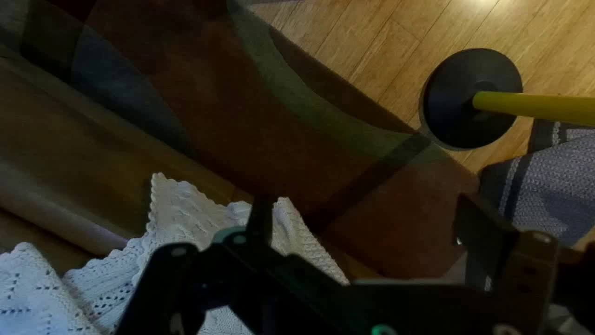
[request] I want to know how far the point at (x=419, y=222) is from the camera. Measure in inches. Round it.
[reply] 52 inches.
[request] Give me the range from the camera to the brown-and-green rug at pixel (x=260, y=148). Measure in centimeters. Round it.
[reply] 122 centimeters.
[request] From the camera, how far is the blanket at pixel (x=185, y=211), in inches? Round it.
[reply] 24 inches.
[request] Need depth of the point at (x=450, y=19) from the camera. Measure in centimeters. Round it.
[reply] 115 centimeters.
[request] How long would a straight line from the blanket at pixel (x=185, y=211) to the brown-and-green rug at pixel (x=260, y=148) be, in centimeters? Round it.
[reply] 65 centimeters.
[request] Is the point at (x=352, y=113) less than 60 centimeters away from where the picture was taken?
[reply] No.
